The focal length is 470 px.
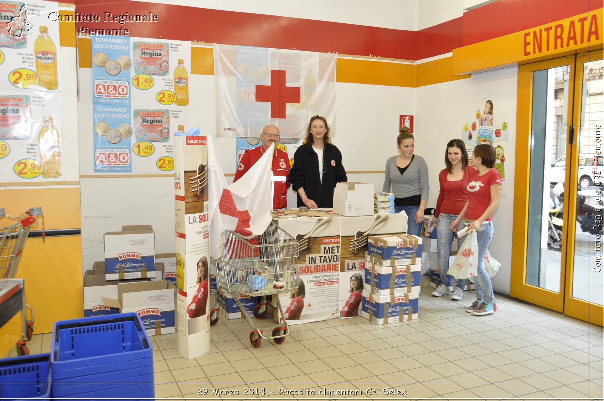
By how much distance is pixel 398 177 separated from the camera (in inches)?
180

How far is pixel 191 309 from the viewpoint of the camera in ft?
10.2

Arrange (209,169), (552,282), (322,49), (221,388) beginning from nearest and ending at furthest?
(221,388) → (209,169) → (552,282) → (322,49)

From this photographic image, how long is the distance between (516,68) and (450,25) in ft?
3.64

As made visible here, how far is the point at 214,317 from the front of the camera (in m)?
3.71

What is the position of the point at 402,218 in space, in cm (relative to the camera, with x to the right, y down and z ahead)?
(87, 16, 406)

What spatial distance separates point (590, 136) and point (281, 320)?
2.89 metres

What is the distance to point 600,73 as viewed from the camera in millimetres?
3686

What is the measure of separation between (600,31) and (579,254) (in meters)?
1.74

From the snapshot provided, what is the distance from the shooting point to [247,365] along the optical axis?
9.75 feet

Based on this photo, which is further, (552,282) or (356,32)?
(356,32)

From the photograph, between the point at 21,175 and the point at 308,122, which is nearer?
the point at 21,175

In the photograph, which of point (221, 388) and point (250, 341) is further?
point (250, 341)

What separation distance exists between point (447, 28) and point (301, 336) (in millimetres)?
3771

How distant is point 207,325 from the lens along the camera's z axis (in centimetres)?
320

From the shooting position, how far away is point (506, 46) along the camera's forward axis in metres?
4.25

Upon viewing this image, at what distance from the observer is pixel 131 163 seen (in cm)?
450

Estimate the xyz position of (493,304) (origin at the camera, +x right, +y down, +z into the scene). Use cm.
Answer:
(166, 90, 405)

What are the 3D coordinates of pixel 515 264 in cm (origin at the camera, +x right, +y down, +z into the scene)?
(203, 61, 447)

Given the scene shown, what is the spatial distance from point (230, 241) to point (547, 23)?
3209 millimetres

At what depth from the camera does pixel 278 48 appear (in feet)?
16.5

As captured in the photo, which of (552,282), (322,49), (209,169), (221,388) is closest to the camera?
(221,388)

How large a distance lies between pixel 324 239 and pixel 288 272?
0.52 meters
